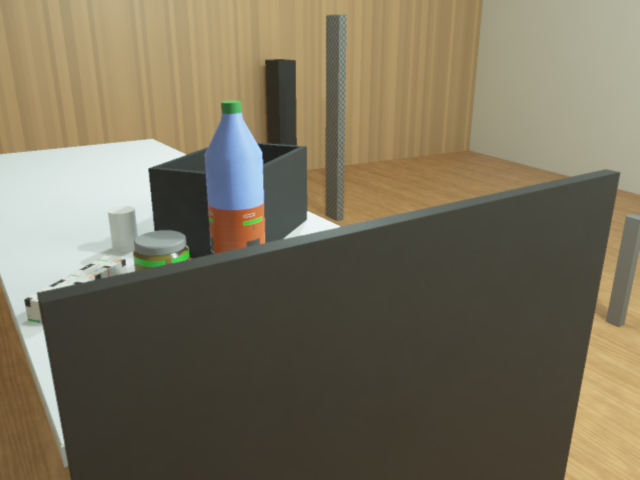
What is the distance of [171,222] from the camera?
3.613 feet

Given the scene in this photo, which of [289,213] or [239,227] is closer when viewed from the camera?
[239,227]

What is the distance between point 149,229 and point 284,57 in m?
3.315

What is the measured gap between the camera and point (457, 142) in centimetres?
533.8

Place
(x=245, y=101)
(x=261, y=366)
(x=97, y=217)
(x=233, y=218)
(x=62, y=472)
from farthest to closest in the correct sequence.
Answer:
1. (x=245, y=101)
2. (x=62, y=472)
3. (x=97, y=217)
4. (x=233, y=218)
5. (x=261, y=366)

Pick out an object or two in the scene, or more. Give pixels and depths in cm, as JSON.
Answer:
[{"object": "bottle", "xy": [234, 184], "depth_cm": 87.1}]

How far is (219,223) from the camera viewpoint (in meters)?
0.898

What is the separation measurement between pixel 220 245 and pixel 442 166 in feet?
13.490

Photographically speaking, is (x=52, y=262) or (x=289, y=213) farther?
(x=289, y=213)

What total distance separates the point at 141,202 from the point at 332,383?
1.041 meters

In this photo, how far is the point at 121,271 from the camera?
100.7 centimetres

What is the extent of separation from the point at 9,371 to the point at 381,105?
3631 millimetres

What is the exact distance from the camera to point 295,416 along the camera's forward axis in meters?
0.551

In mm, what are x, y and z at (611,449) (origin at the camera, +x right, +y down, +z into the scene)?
(795, 571, 1584)

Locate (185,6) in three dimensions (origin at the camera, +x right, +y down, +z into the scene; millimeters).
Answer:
(-897, -1557, 3873)

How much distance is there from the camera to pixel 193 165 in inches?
47.38

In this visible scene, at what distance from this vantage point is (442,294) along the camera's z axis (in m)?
0.619

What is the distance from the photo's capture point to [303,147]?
126.7 cm
